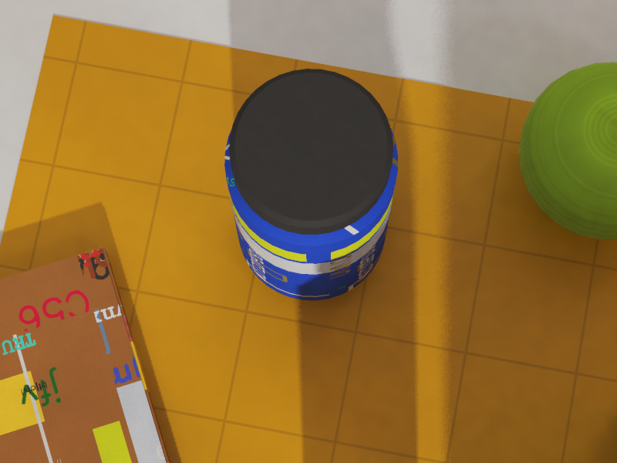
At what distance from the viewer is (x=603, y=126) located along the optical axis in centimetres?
67.9

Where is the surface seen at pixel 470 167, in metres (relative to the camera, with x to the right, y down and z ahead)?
(0.067, -0.026, 0.742)

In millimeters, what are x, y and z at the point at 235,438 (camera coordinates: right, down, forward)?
(-29, 83, 719)

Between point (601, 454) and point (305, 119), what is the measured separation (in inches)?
8.08

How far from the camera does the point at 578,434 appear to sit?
71.9 cm

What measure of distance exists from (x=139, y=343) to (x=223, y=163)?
8.1cm

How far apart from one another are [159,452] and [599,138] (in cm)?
20.9

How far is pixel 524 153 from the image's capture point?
2.306 ft

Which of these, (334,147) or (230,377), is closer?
(334,147)

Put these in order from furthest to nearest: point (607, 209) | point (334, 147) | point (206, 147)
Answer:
1. point (206, 147)
2. point (607, 209)
3. point (334, 147)

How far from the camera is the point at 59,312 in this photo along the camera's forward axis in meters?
0.718

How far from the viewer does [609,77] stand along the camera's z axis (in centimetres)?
68.9

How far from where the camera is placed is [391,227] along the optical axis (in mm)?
737

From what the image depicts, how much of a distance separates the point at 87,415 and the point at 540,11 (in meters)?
0.251

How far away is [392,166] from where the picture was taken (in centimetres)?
62.1

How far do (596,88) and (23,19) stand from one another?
242 mm

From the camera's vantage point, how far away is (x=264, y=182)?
0.601 meters

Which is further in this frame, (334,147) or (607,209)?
(607,209)

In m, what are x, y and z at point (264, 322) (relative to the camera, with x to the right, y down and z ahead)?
(-0.018, 0.037, 0.729)

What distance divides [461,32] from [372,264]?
113mm

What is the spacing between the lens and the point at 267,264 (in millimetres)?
676

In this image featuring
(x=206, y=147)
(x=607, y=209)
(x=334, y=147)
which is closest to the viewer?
(x=334, y=147)
